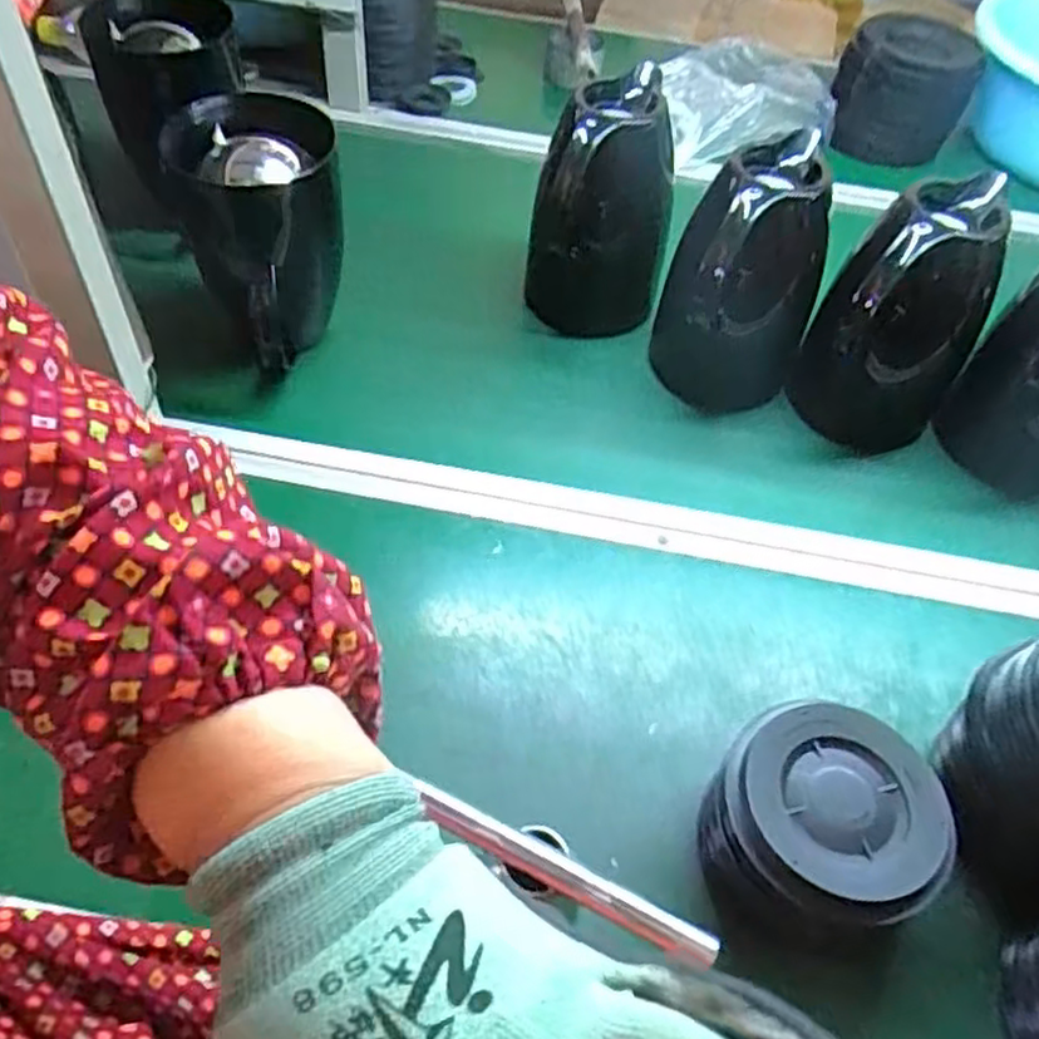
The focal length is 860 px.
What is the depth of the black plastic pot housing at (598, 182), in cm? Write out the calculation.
Edge pixels: (643, 60), (603, 338)
Physical span ≈ 25.3 cm
Span in the image = √((643 − 603)² + (338 − 60)²) = 281 px
Depth = focal length × physical span ÷ span in the image = 860 × 25.3 ÷ 281 = 77.4 cm
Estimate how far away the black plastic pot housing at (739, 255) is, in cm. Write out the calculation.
Edge pixels: (800, 128), (704, 413)
Physical span ≈ 25.5 cm
Span in the image = √((800 − 704)² + (413 − 128)²) = 301 px
Depth = focal length × physical span ÷ span in the image = 860 × 25.5 ÷ 301 = 72.9 cm
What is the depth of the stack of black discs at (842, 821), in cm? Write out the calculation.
Edge pixels: (696, 826), (955, 826)
Physical span ≈ 14.8 cm
Span in the image = 955 − 696 = 259 px
Depth = focal length × physical span ÷ span in the image = 860 × 14.8 ÷ 259 = 49.1 cm
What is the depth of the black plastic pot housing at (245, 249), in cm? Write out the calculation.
Edge pixels: (241, 91), (273, 376)
Physical span ≈ 23.2 cm
Span in the image = √((273 − 241)² + (376 − 91)²) = 287 px
Depth = focal length × physical span ÷ span in the image = 860 × 23.2 ÷ 287 = 69.5 cm
